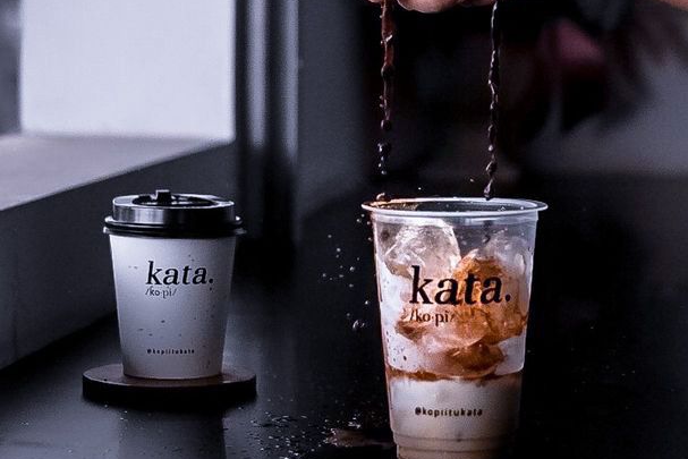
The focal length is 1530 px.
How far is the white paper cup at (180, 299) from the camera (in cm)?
108.4
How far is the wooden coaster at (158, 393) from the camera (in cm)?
109.0
